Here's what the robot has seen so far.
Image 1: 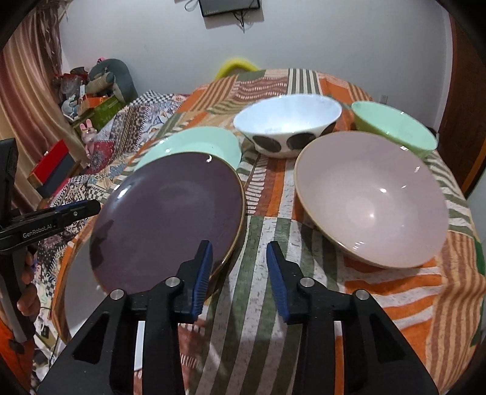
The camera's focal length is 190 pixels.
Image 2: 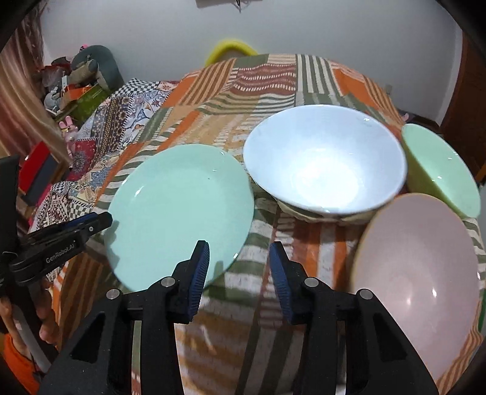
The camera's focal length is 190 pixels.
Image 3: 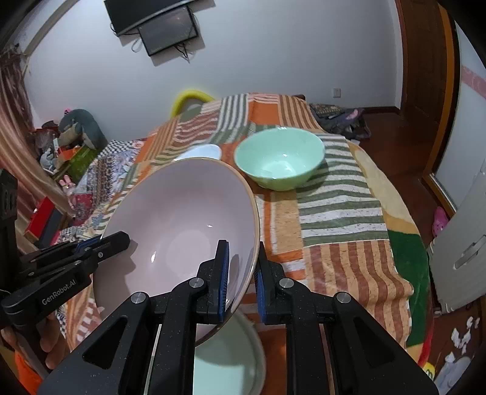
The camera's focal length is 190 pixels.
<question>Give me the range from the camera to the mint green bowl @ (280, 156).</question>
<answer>Approximately 33.4 cm</answer>
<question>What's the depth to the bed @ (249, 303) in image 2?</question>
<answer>Approximately 12.3 cm</answer>
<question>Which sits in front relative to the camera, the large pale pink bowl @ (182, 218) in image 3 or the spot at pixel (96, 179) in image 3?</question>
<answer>The large pale pink bowl @ (182, 218) in image 3</answer>
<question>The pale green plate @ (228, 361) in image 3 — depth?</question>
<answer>Approximately 15.2 cm</answer>
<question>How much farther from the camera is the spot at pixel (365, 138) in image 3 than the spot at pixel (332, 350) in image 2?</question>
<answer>116.6 cm</answer>
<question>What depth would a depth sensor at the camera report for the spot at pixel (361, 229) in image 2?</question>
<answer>Approximately 13.3 cm</answer>
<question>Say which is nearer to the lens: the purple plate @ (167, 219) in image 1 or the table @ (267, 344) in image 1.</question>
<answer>The table</answer>
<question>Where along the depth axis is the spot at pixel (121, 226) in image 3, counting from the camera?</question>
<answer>Approximately 16.3 cm</answer>
